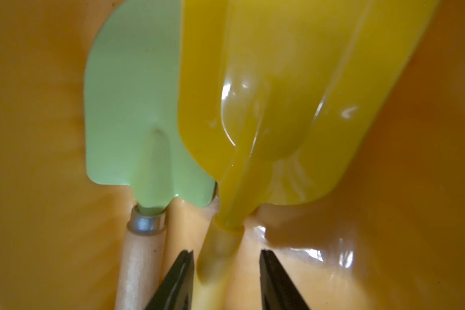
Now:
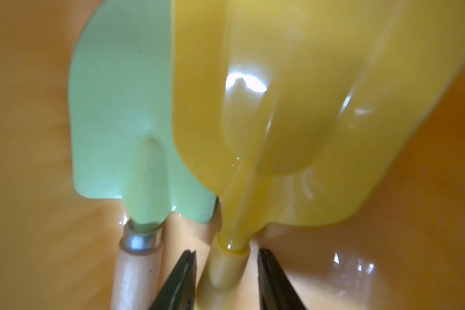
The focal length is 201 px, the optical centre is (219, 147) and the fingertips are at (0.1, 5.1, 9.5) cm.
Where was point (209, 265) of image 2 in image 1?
[209, 240]
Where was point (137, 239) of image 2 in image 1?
[144, 220]
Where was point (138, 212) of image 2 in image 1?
[144, 197]
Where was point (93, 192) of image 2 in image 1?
[104, 179]
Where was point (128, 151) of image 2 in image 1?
[135, 142]
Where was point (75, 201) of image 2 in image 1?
[87, 188]
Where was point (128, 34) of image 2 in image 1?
[137, 38]
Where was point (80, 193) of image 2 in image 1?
[92, 180]
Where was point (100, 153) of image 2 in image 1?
[110, 144]
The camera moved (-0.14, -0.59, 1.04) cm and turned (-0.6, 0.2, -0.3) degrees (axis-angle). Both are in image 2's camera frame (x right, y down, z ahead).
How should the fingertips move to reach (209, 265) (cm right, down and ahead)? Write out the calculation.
Same point in image 1: (209, 240)
Lens distortion: small
Without the rotation = (209, 240) rotated by (0.6, -0.2, 0.3) degrees = (208, 237)
Parallax in y = 237 - 265 = -28 px
Pixels from centre = 237 - 147 = 90 px
Depth = (focal length * move down - pixels from centre * move ahead) / parallax = (201 * (-0.59) - 90 * 1.04) / (-28) = (-118.59 - 93.6) / (-28) = -212.19 / (-28) = 7.6 cm
Right of the camera ≈ -0.4 cm
Down from the camera ≈ 4.2 cm
Offset = (right, down, depth) - fingertips = (-0.4, 4.2, 7.6) - (0.1, 5.1, 9.5) = (-0.5, -0.9, -1.9) cm
Between the fingers? maybe
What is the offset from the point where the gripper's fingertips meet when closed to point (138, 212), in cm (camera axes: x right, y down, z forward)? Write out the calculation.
Same point in image 1: (144, 197)
Lens distortion: small
Without the rotation = (144, 197) rotated by (0.6, -0.2, 0.3) degrees = (143, 194)
Parallax in y = 194 - 212 = -18 px
Pixels from centre = 194 - 147 = 47 px
Depth = (focal length * move down - pixels from centre * move ahead) / parallax = (201 * (-0.59) - 47 * 1.04) / (-18) = (-118.59 - 48.88) / (-18) = -167.47 / (-18) = 9.3 cm
Right of the camera ≈ -3.8 cm
Down from the camera ≈ 2.8 cm
Offset = (right, down, depth) - fingertips = (-3.8, 2.8, 9.3) - (0.1, 5.1, 9.5) = (-3.9, -2.3, -0.2) cm
Between the fingers? no
